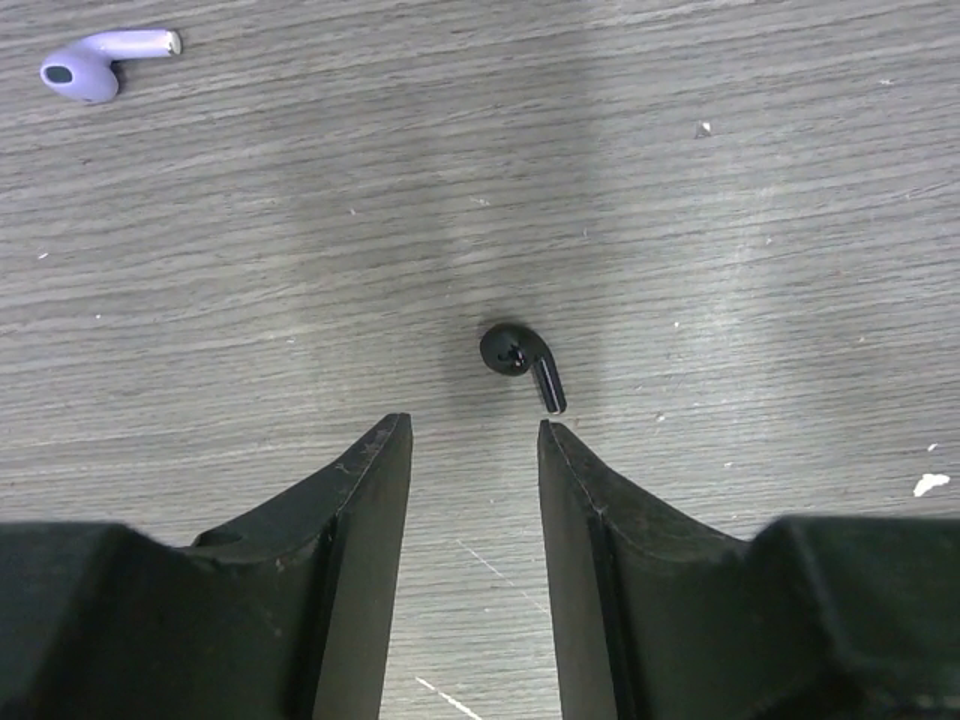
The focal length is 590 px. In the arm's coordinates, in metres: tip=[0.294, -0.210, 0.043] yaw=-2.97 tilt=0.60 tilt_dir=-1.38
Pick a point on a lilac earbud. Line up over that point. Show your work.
Lilac earbud: at (98, 65)
Where the gripper would land: (474, 393)
Offset right in the image: about -0.093 m
Offset up in the image: about 0.088 m
Image right, in the arm's axes = (cos(yaw), sin(yaw)) = (cos(-2.97), sin(-2.97)) = (-0.985, -0.171)
Image up, in the arm's axes = (-sin(yaw), cos(yaw)) = (0.171, -0.985)
Move = offset right * image right + offset up * image up = -0.093 * (-0.985, -0.171) + 0.088 * (0.171, -0.985) = (0.107, -0.071) m
Target = tip + move = (0.294, -0.210) + (0.107, -0.071) = (0.401, -0.281) m
Distance to move = sqrt(0.107^2 + (-0.071)^2) = 0.128 m
Lined up before the move (within 0.02 m)? 0.128 >= 0.02, so no
